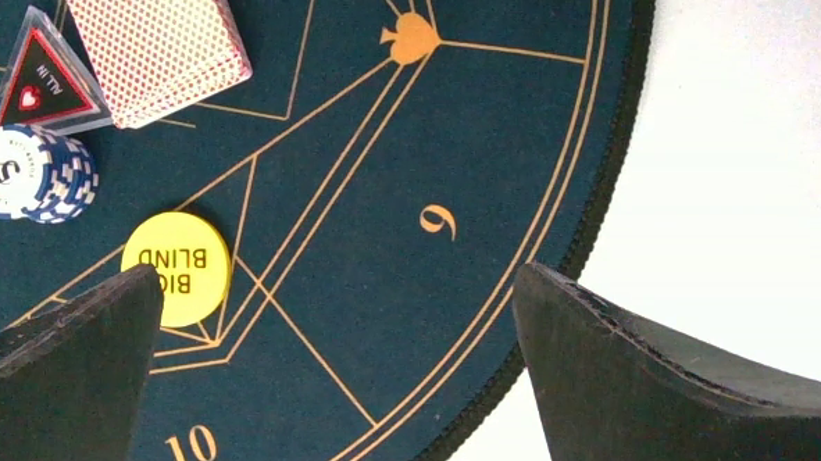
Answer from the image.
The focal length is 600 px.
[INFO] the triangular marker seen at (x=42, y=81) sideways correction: 136 millimeters left
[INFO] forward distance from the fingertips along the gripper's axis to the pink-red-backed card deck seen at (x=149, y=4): 153 millimeters
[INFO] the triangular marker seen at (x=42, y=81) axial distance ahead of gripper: 140 millimeters
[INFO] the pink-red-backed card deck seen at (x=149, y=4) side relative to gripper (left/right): left
